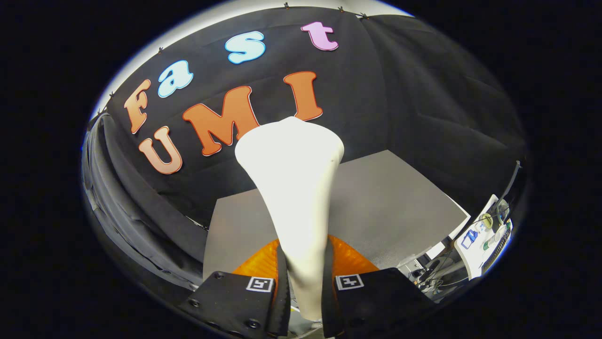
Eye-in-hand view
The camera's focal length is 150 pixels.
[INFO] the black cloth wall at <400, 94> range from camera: 76 centimetres
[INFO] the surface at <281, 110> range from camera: 77 centimetres
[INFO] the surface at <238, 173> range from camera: 88 centimetres
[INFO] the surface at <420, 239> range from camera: 18 centimetres
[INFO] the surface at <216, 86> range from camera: 55 centimetres
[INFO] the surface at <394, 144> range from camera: 108 centimetres
